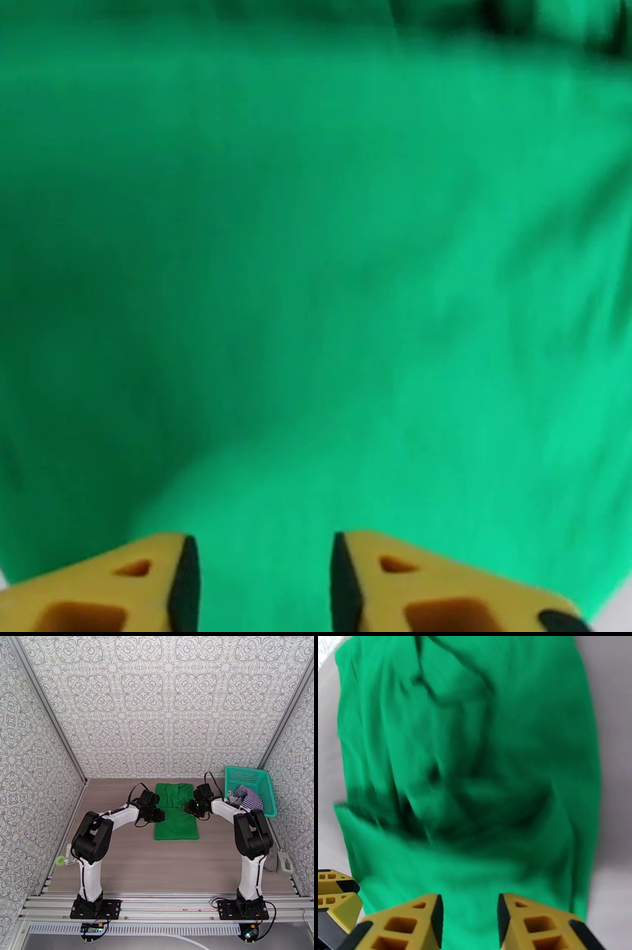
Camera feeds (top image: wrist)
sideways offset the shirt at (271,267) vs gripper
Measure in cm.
Right 0.3 cm
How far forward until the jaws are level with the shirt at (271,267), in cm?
Around 4.3 cm
